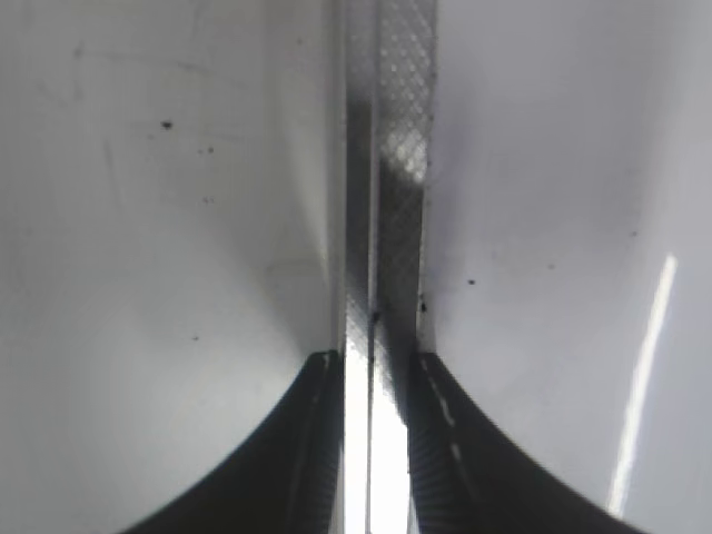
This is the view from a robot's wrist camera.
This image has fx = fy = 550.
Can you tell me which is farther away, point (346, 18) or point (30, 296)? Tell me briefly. Looks like point (30, 296).
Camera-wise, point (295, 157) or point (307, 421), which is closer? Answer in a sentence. Point (307, 421) is closer.
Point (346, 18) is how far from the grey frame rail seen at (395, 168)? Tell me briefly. ~2.9 centimetres
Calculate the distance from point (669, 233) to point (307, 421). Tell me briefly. 9.6 centimetres or so.
